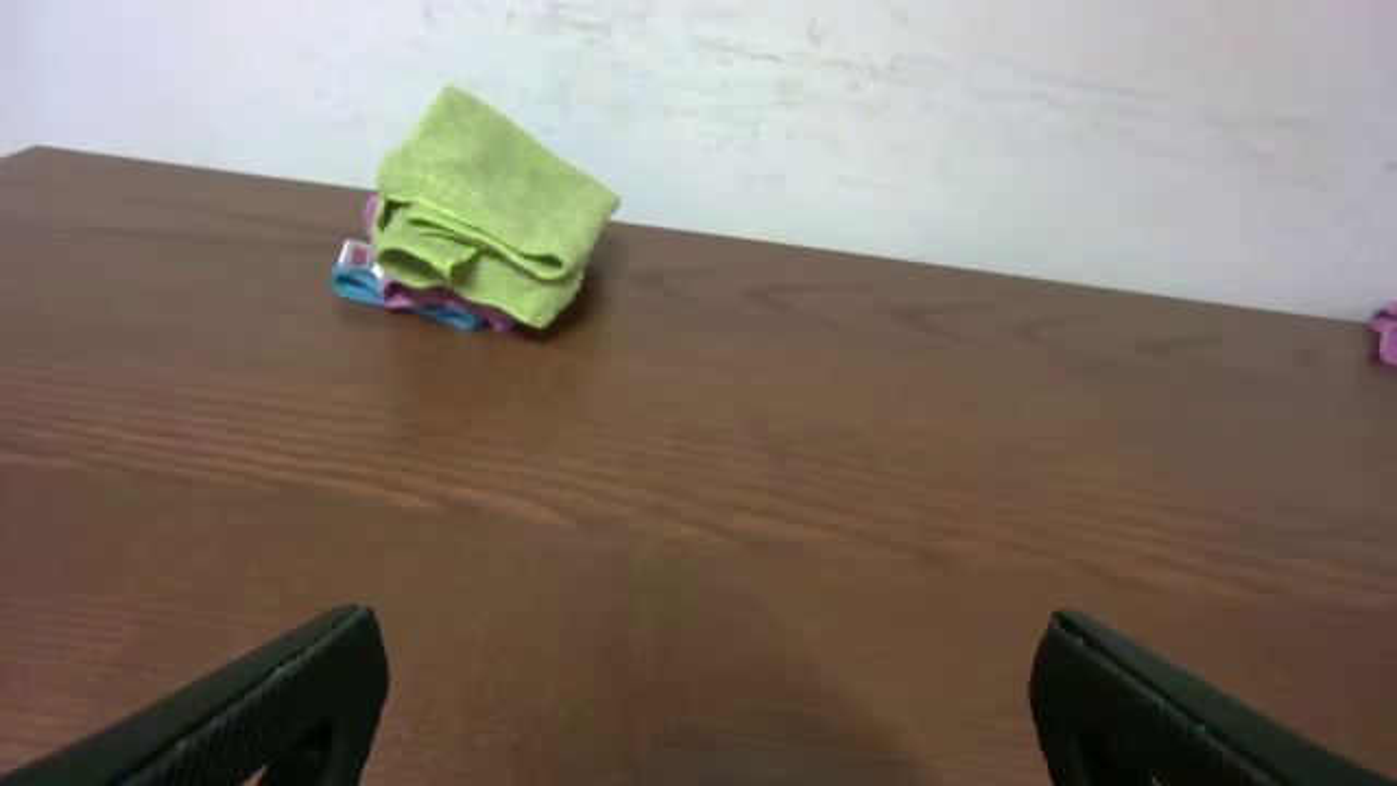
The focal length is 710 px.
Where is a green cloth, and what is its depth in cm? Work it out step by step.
Position in the image: (492, 217)
Endpoints: (386, 155), (579, 284)
Span in the image = √((579 − 386)² + (284 − 155)²) = 232 px
Physical span ≈ 13.4 cm
Distance from the camera = focal length × physical span ÷ span in the image = 710 × 13.4 ÷ 232 = 41.0 cm
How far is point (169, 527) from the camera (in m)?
0.29
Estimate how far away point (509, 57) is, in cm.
55.5
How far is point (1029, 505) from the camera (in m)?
0.38
